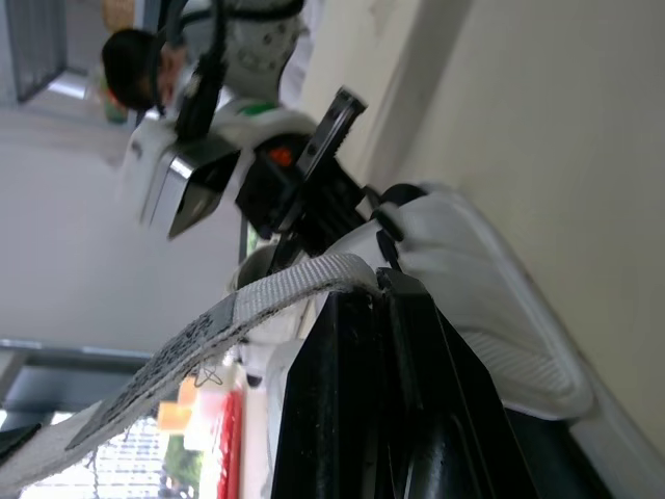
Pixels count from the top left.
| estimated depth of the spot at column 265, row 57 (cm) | 22.7 |
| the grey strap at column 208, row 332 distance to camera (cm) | 7.8 |
